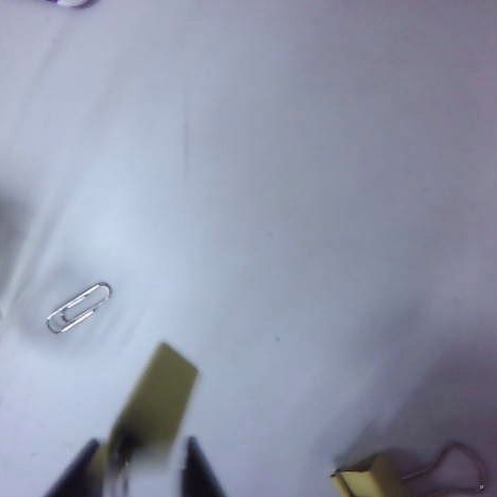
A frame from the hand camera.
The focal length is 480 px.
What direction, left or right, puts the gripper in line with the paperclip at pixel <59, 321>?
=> left
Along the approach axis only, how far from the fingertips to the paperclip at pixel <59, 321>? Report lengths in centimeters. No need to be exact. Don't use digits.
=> eight centimetres
